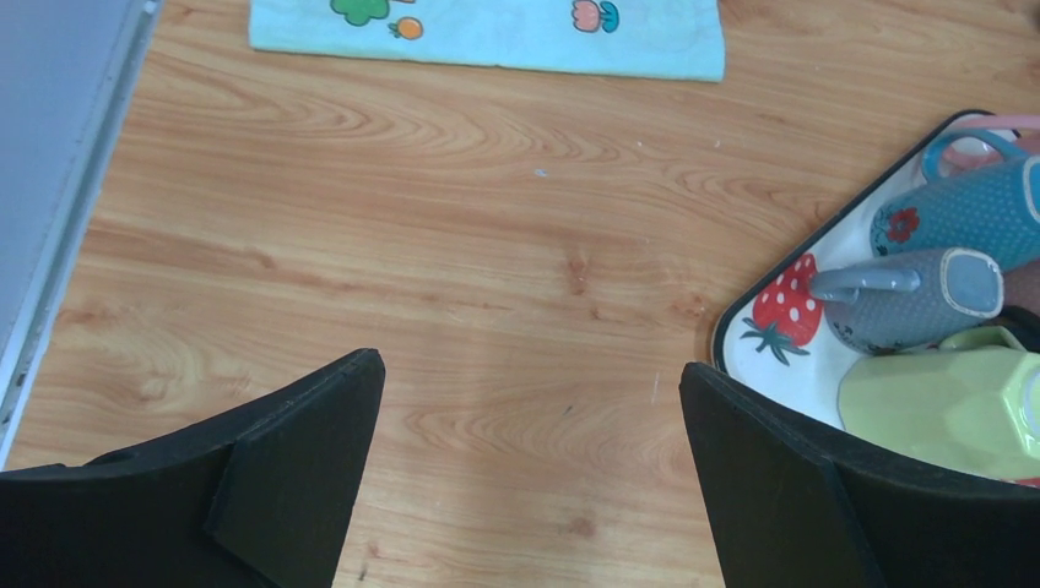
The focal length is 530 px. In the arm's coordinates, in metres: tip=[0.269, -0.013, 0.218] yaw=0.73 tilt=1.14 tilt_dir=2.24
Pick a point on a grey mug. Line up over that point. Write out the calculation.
Grey mug: at (911, 297)
Where the gripper would land: (486, 407)
Gap right in the picture ≈ 0.258 m
Gap up in the picture ≈ 0.071 m
Picture right, in the arm's axes = (cos(yaw), sin(yaw)) = (cos(0.73), sin(0.73)) = (0.745, 0.667)
Picture up, in the arm's axes = (-sin(yaw), cos(yaw)) = (-0.667, 0.745)
Move = gap right · picture right + gap up · picture up = 0.258 · (0.745, 0.667) + 0.071 · (-0.667, 0.745) = (0.145, 0.225) m
Goal = tip + move = (0.269, -0.013) + (0.145, 0.225) = (0.414, 0.212) m
Distance to move = √(0.145² + 0.225²) = 0.268 m
Lined up already (within 0.02 m)? 0.268 ≥ 0.02, so no
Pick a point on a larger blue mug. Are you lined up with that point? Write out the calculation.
Larger blue mug: at (969, 211)
Where the gripper would land: (486, 407)
Gap right in the picture ≈ 0.304 m
Gap up in the picture ≈ 0.129 m
Picture right, in the arm's axes = (cos(yaw), sin(yaw)) = (cos(0.73), sin(0.73)) = (0.745, 0.667)
Picture up, in the arm's axes = (-sin(yaw), cos(yaw)) = (-0.667, 0.745)
Move = gap right · picture right + gap up · picture up = 0.304 · (0.745, 0.667) + 0.129 · (-0.667, 0.745) = (0.140, 0.299) m
Goal = tip + move = (0.269, -0.013) + (0.140, 0.299) = (0.409, 0.286) m
Distance to move = √(0.140² + 0.299²) = 0.330 m
Lined up (within 0.02 m)? 0.330 ≥ 0.02, so no
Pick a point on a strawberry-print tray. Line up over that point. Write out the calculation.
Strawberry-print tray: at (778, 349)
Where the gripper would land: (486, 407)
Gap right in the picture ≈ 0.210 m
Gap up in the picture ≈ 0.047 m
Picture right, in the arm's axes = (cos(yaw), sin(yaw)) = (cos(0.73), sin(0.73)) = (0.745, 0.667)
Picture up, in the arm's axes = (-sin(yaw), cos(yaw)) = (-0.667, 0.745)
Move = gap right · picture right + gap up · picture up = 0.210 · (0.745, 0.667) + 0.047 · (-0.667, 0.745) = (0.125, 0.175) m
Goal = tip + move = (0.269, -0.013) + (0.125, 0.175) = (0.394, 0.162) m
Distance to move = √(0.125² + 0.175²) = 0.215 m
Lined up already (within 0.02 m)? 0.215 ≥ 0.02, so no
